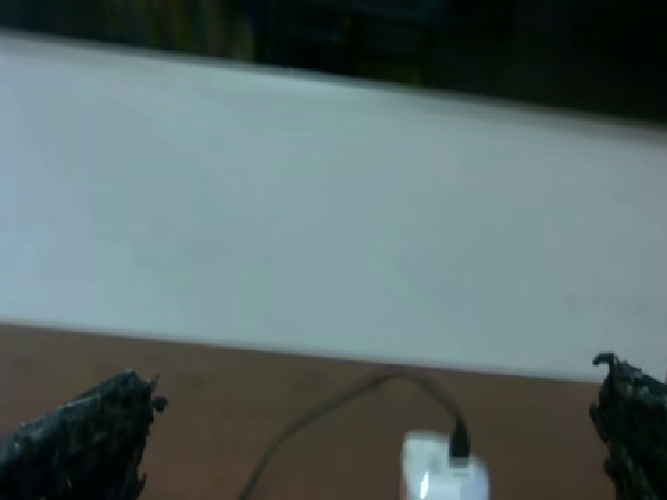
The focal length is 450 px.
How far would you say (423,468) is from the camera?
36.2cm

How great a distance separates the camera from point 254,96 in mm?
575

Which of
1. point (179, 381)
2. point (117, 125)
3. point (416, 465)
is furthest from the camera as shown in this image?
point (117, 125)

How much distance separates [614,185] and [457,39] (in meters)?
0.30

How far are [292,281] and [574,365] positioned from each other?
44.9cm

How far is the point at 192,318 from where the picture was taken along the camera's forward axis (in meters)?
0.64

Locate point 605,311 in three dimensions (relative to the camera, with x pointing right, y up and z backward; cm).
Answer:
(40.9, -9.3, -65.0)

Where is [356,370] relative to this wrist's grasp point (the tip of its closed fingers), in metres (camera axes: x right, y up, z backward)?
(0.026, -0.126, -0.506)

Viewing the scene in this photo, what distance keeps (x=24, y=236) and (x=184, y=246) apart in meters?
0.21

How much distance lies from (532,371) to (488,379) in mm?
83

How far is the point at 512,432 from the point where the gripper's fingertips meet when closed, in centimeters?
47.5

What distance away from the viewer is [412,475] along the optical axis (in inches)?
14.35

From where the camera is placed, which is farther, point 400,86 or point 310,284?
point 310,284

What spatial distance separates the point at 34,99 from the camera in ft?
1.89

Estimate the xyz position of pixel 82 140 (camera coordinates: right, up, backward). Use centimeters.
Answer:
(-31.5, 13.8, -58.6)

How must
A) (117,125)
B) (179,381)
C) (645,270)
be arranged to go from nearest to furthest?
(179,381) < (117,125) < (645,270)

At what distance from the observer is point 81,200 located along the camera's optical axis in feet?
1.98

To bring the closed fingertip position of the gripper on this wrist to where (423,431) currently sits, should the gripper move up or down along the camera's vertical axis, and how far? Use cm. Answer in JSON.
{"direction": "down", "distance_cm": 16.3}

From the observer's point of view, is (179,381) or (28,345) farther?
(28,345)

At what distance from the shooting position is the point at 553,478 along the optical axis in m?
0.43

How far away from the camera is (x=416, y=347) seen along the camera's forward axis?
659mm

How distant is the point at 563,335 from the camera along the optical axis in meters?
0.66

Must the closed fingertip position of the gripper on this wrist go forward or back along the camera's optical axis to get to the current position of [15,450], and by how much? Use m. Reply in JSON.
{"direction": "back", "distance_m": 0.031}

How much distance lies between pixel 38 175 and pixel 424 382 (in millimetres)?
564

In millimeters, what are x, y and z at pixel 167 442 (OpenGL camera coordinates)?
(-159, -185, -443)

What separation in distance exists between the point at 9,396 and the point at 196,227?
27.1cm
